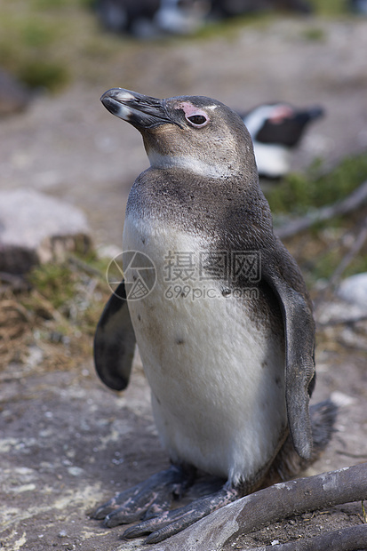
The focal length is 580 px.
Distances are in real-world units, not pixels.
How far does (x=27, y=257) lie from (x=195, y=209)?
2.42m

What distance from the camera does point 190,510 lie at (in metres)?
2.16

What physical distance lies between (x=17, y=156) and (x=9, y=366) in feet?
16.1

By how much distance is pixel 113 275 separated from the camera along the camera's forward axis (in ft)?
14.5

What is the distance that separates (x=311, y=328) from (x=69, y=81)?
29.9 feet

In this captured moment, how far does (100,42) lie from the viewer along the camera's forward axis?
11094 mm

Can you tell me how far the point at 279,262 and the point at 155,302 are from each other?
18.5 inches

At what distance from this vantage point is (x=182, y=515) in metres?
2.13

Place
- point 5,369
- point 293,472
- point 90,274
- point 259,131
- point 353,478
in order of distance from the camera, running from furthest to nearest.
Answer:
point 259,131
point 90,274
point 5,369
point 293,472
point 353,478

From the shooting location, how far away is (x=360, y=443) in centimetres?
299

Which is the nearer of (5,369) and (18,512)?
(18,512)

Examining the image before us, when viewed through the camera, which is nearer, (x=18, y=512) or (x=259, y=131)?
(x=18, y=512)

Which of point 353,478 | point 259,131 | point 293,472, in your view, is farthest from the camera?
point 259,131

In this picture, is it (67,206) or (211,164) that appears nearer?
(211,164)

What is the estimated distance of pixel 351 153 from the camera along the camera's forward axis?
6.90m

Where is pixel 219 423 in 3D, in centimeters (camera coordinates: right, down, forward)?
(14, 56, 220)

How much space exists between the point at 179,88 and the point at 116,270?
5646 millimetres

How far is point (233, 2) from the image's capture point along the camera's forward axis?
456 inches

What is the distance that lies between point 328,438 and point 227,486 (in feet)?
1.96

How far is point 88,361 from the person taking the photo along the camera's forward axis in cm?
367

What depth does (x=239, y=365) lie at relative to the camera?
6.95 feet

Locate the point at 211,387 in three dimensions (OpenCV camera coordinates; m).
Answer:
(0.10, 0.41, 2.14)

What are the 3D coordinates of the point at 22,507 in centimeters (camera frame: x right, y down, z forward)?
(-63, 91, 229)
